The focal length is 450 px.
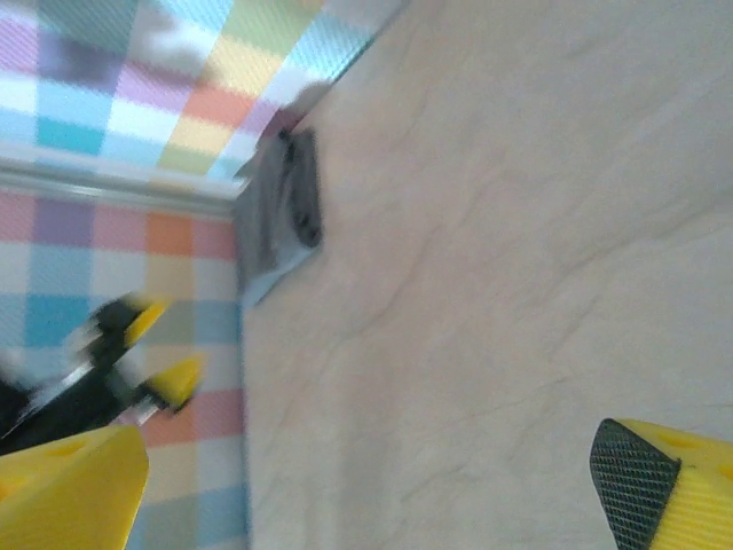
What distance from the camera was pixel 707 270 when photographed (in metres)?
0.26

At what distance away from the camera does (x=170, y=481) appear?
2.513 feet

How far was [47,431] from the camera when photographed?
1.412 ft

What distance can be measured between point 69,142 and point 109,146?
56 mm

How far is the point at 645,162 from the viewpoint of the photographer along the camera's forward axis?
0.29 meters

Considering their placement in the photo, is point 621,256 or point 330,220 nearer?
point 621,256

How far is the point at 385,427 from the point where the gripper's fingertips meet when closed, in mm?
418

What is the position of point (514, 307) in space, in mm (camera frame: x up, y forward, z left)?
(-25, 369, -126)

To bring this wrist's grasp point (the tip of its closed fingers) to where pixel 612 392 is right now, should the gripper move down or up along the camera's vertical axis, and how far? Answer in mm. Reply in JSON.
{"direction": "down", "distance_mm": 42}

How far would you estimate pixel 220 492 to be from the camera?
2.647 feet

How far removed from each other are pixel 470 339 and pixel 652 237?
0.17 meters

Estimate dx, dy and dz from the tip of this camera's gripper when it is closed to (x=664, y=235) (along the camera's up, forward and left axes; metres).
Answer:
(0.061, 0.190, -0.191)

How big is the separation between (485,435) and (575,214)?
194 mm

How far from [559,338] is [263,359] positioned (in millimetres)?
532

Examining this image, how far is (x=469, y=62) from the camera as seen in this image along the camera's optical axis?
42.7 cm

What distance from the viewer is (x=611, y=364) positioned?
302mm

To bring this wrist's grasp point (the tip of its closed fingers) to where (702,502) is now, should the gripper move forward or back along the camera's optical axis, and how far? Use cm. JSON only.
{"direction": "back", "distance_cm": 2.9}

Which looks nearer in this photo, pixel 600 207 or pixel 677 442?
pixel 677 442

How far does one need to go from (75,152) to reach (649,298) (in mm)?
817

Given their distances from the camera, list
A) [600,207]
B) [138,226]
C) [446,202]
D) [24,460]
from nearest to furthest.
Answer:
[24,460] → [600,207] → [446,202] → [138,226]

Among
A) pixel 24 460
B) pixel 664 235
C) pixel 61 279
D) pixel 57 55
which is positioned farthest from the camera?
pixel 61 279

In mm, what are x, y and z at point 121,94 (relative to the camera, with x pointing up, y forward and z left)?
(250, 612, 328)

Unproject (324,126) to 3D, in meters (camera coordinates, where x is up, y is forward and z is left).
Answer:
(0.215, 0.644, 0.052)

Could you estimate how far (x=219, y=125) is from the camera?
0.70 metres

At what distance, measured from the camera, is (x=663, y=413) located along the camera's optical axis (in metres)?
0.27

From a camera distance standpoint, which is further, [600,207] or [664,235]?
[600,207]

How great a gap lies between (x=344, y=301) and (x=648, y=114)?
0.38 meters
